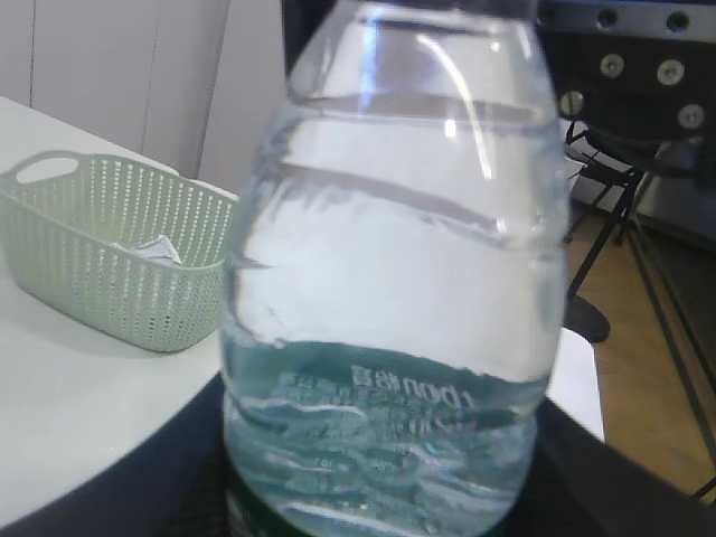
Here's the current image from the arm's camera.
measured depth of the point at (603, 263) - 3129 mm
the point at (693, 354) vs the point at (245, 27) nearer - the point at (245, 27)
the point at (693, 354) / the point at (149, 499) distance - 2810 mm
